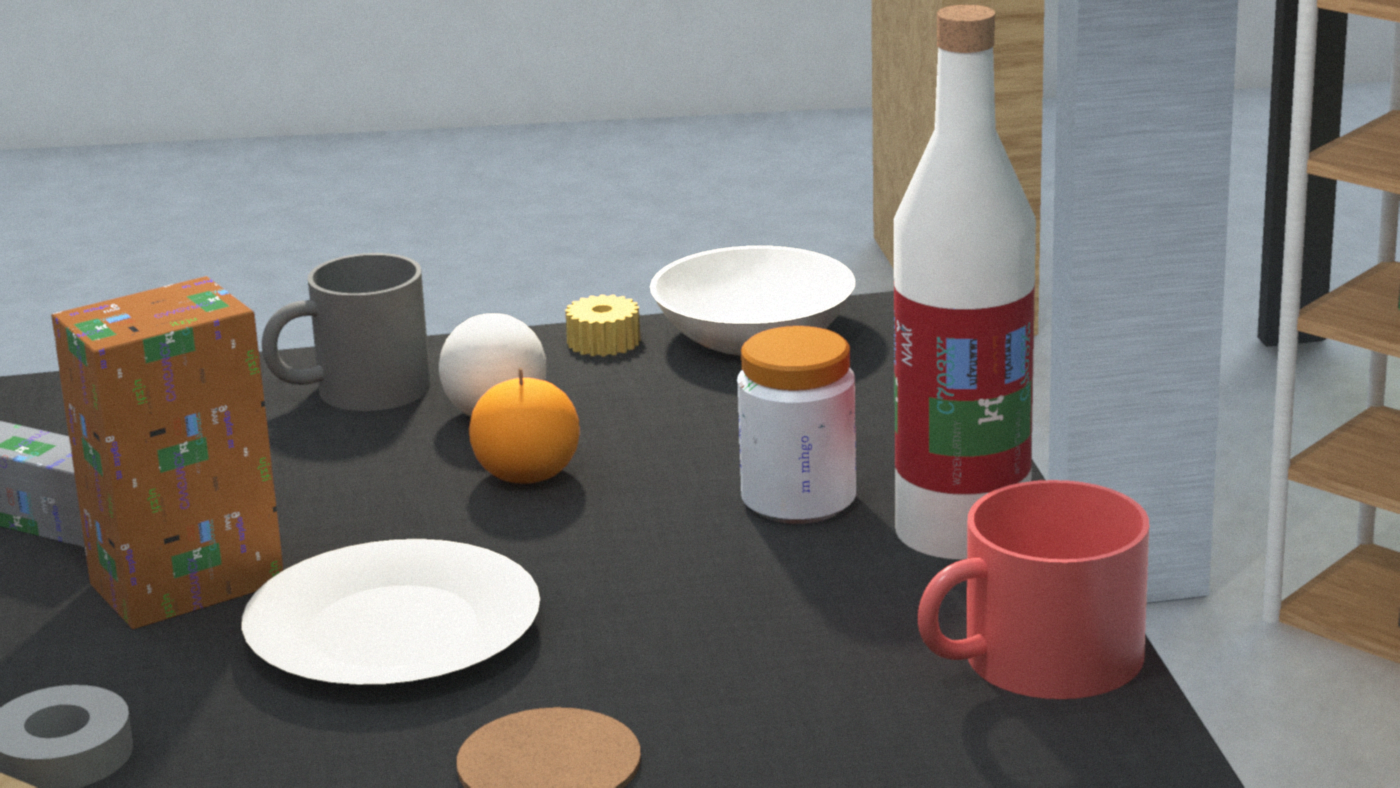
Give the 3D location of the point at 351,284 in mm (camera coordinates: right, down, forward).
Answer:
(-225, -71, 1726)

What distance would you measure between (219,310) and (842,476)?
363 mm

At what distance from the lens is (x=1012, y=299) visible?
1426 millimetres

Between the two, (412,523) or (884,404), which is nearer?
(412,523)

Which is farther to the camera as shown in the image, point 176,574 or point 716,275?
point 716,275

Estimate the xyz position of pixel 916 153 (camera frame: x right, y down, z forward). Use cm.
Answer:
(31.5, -35.0, 389.9)

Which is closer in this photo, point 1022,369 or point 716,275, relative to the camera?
point 1022,369

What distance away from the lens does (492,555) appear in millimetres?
1474

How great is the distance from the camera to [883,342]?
1.76 metres

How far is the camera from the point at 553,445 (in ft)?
5.12

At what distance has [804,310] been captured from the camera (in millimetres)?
1793

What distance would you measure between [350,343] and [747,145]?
307.1 cm

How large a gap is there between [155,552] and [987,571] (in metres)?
0.45

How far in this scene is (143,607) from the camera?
1.44 metres

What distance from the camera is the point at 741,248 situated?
5.965ft

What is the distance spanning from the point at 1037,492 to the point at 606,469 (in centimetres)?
31.2

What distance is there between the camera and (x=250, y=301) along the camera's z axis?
4117mm
